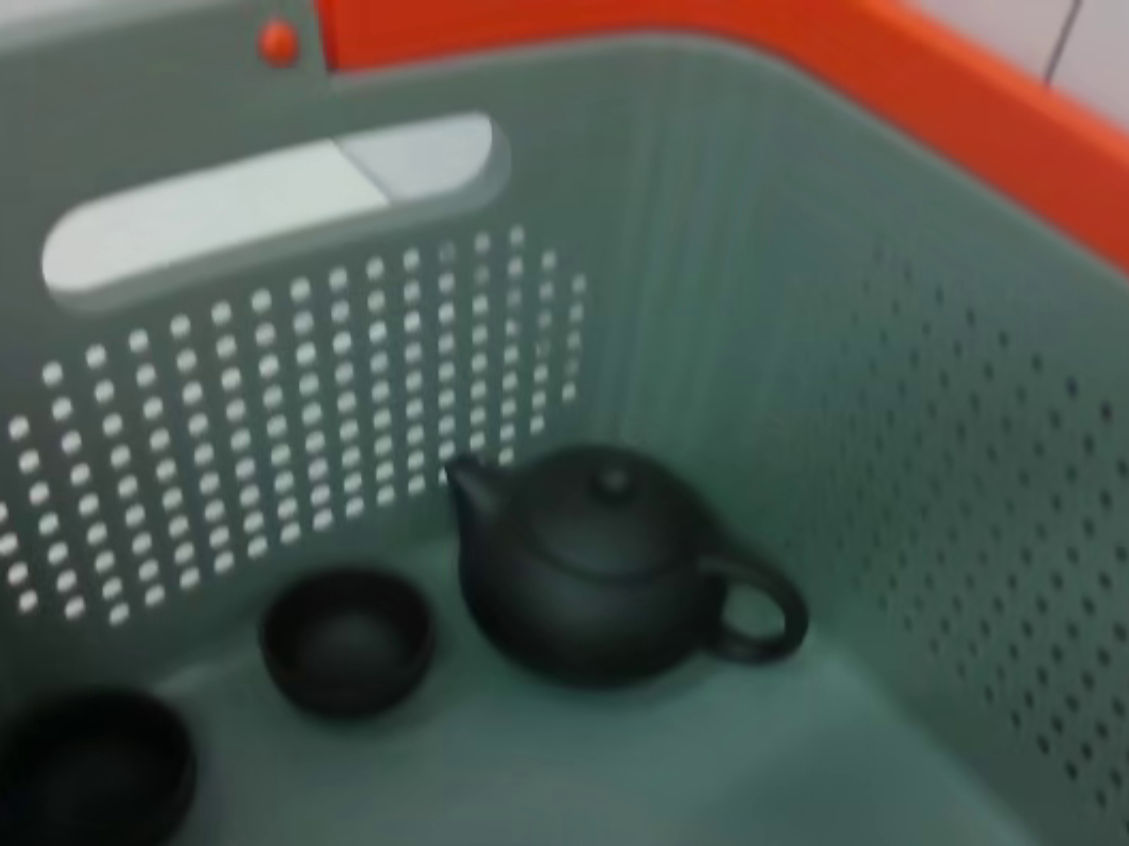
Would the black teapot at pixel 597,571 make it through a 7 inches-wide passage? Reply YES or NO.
YES
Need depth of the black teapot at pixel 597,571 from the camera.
14.6 inches
